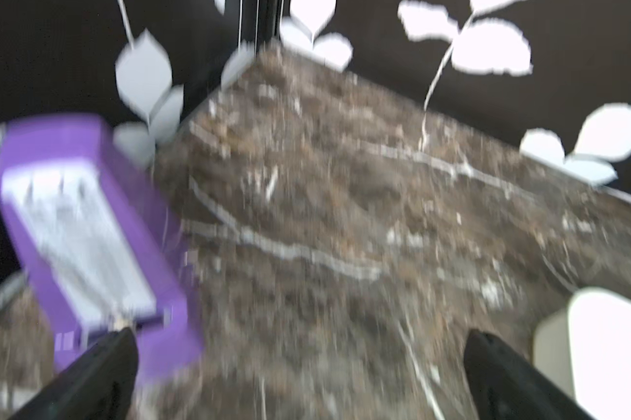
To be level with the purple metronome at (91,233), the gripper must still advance 61 millimetres.
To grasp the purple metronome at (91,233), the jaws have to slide left.
